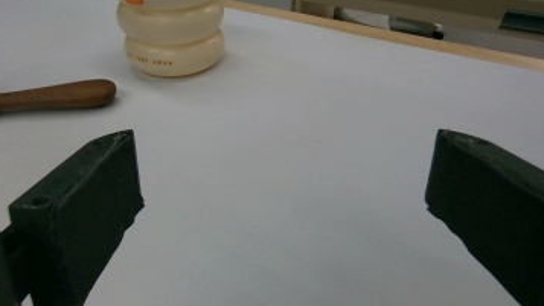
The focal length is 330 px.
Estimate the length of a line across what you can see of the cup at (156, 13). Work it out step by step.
Physical size ≈ 9.7 cm
Endpoints: (116, 13), (223, 13)
Size in the image = 223 - 116 = 107 px
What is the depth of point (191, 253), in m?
0.174
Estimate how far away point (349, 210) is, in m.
0.197
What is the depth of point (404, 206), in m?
0.200
